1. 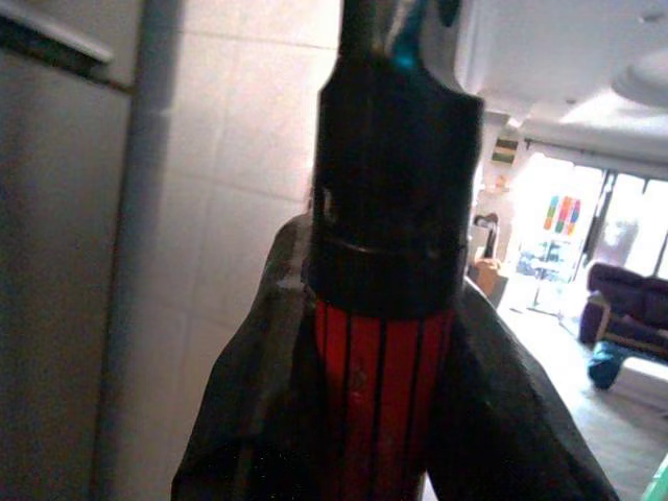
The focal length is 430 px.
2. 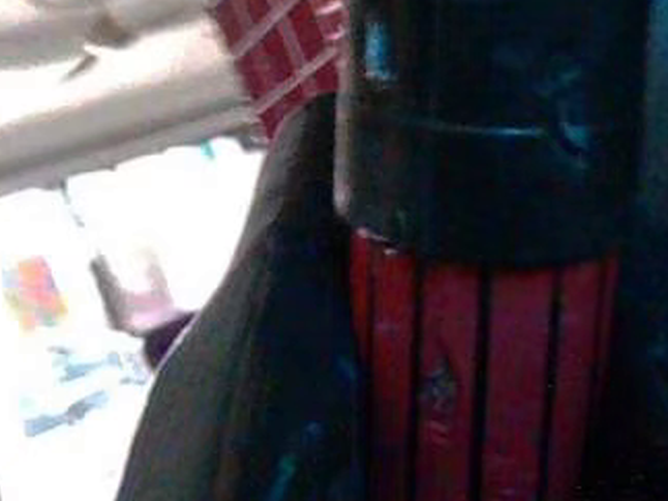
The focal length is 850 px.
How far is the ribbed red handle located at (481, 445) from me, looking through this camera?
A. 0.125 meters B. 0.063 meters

B.

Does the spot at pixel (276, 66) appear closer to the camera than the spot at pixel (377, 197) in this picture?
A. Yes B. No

B.

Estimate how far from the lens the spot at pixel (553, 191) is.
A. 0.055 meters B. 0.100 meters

A.

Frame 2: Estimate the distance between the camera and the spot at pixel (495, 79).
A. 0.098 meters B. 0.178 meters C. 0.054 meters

C.

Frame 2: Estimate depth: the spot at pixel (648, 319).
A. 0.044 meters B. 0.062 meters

B.

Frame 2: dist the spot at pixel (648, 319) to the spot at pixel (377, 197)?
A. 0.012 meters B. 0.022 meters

B.

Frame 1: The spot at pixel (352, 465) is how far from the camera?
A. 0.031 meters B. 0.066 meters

B.

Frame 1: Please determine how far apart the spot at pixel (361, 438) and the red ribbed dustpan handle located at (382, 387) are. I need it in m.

0.010 meters

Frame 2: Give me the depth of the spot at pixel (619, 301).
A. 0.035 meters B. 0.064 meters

B.

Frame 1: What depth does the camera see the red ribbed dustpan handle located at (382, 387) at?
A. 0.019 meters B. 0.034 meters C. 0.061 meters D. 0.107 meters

C.

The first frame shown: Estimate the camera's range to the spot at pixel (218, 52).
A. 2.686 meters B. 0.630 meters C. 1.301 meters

B.

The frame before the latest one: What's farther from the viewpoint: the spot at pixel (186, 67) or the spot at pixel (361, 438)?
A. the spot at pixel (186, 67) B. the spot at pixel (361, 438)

A.

